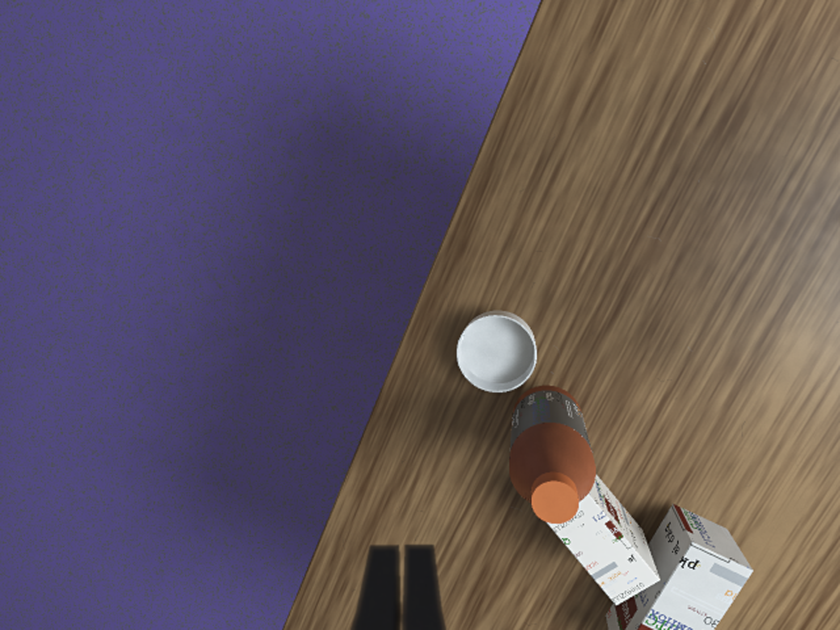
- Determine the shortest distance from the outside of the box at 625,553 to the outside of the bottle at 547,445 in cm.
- around 0.8 centimetres
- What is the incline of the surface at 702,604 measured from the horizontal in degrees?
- around 0 deg
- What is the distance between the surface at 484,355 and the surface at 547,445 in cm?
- around 12.7 centimetres
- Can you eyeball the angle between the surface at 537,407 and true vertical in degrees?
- around 0 deg
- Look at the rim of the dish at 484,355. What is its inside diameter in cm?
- around 6.5 centimetres
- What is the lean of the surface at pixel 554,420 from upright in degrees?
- around 0 deg
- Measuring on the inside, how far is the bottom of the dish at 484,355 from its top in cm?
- around 2.0 centimetres
